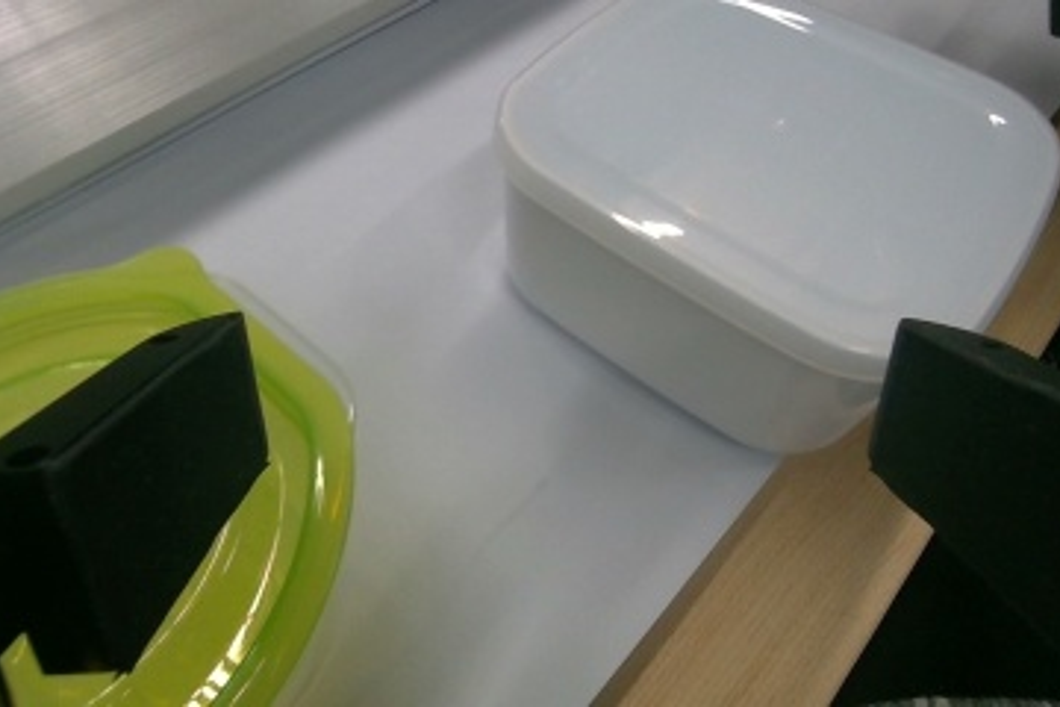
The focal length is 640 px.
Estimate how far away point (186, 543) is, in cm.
7.4
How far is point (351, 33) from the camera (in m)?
0.274
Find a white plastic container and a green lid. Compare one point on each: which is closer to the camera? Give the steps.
White plastic container: at (781, 181), depth ≈ 15.3 cm
Green lid: at (7, 352), depth ≈ 17.5 cm
Depths: 15.3 < 17.5
Closer to the camera: white plastic container
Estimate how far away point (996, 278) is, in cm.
13.9
